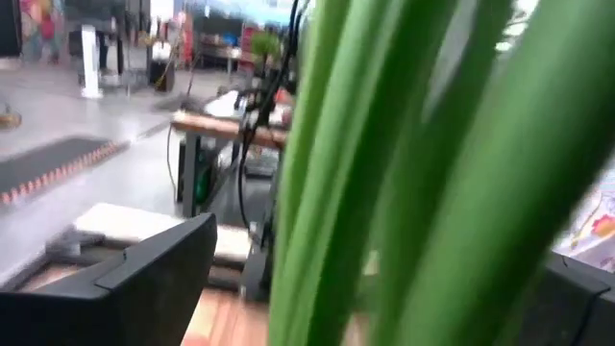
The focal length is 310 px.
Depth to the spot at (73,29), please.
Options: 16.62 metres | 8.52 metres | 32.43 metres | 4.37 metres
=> 4.37 metres
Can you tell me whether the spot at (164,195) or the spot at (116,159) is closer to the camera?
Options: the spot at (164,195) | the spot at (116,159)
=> the spot at (164,195)
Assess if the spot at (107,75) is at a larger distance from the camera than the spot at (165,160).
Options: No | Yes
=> Yes
